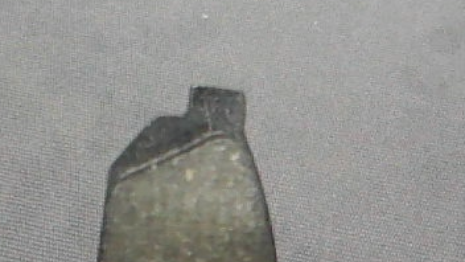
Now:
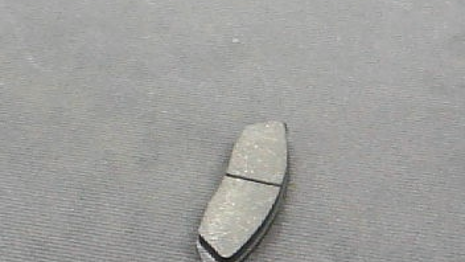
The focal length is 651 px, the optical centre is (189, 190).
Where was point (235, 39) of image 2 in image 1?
[205, 14]
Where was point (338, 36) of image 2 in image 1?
[315, 20]
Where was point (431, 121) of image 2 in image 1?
[406, 122]
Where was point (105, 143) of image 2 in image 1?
[53, 123]
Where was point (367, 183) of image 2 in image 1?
[335, 186]
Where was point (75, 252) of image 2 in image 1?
[13, 245]
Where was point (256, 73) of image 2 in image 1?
[225, 55]
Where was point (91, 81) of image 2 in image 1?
[44, 50]
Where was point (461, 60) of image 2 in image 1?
[442, 56]
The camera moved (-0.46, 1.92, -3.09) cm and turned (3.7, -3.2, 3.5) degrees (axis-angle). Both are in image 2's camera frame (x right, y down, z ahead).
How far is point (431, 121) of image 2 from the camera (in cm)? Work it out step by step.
Same point in image 1: (406, 122)
Lens distortion: small
With the camera's turn undone = (406, 122) rotated by (-3.7, 3.2, -3.5) degrees = (443, 149)
Disparity in y = 149 - 121 = 28 px
Pixels from centre = 149 - 190 = -41 px
Depth = (focal length * move down - pixels from centre * move ahead) / disparity = (651 * 1.92 - (-41) * (-3.09)) / 28 = (1249.92 - 126.69) / 28 = 1123.23 / 28 = 40.1 cm
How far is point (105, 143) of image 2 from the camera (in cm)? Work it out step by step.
Same point in image 1: (53, 123)
Lens distortion: small
With the camera's turn undone = (53, 123) rotated by (-3.7, 3.2, -3.5) degrees = (89, 173)
Disparity in y = 173 - 143 = 30 px
Pixels from centre = 173 - 190 = -17 px
Depth = (focal length * move down - pixels from centre * move ahead) / disparity = (651 * 1.92 - (-17) * (-3.09)) / 30 = (1249.92 - 52.53) / 30 = 1197.39 / 30 = 39.9 cm
